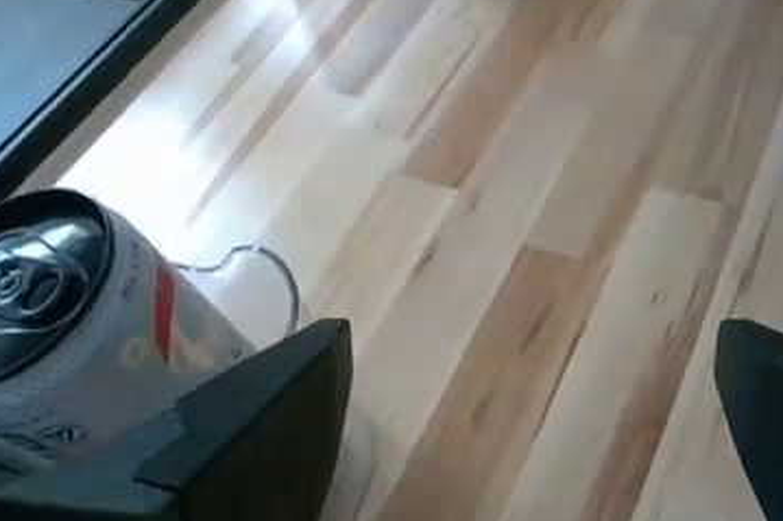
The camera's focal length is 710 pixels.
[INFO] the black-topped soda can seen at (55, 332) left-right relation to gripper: Left
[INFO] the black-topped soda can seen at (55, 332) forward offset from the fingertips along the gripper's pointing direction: 3.6 cm
